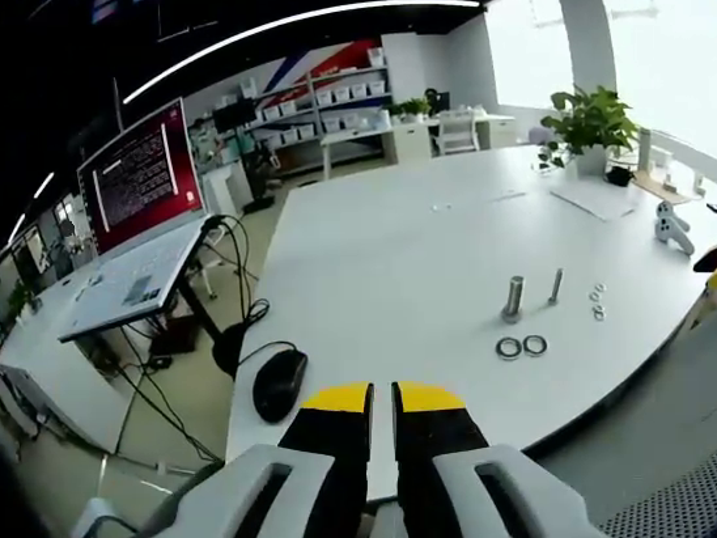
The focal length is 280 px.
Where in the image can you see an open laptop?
[139,203]

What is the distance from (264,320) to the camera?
474 millimetres

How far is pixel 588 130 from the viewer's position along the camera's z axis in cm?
64.8

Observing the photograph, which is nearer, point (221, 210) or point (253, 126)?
point (221, 210)

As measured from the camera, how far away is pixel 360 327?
16.20 inches

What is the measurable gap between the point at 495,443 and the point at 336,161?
5.267m

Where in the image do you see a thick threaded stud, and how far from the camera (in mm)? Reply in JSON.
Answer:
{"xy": [513, 297], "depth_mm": 324}

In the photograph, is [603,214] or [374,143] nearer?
[603,214]

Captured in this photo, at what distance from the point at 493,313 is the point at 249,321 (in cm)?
41.1

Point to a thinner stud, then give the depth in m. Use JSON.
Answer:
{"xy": [556, 286], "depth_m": 0.325}

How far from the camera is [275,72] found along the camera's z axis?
4305 millimetres

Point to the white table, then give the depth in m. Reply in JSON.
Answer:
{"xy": [374, 255], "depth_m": 0.573}

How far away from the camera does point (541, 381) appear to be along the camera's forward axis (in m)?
0.255

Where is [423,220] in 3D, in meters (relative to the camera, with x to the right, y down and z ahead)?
(0.160, -0.120, 0.666)

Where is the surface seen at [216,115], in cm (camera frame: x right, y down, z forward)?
(-203.3, -210.4, 308.3)

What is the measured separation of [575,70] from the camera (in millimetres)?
1840

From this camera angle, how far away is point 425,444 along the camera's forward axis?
0.063 m

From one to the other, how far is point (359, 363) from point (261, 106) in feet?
18.552

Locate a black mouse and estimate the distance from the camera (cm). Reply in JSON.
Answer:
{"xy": [279, 382], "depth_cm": 32.1}

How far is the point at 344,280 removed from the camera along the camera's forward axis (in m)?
0.523

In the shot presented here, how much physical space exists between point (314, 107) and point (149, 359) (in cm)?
481.0

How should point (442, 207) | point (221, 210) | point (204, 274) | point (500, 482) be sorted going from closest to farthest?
point (500, 482) < point (442, 207) < point (204, 274) < point (221, 210)

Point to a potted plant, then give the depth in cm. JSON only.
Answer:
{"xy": [590, 125], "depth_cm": 63.2}
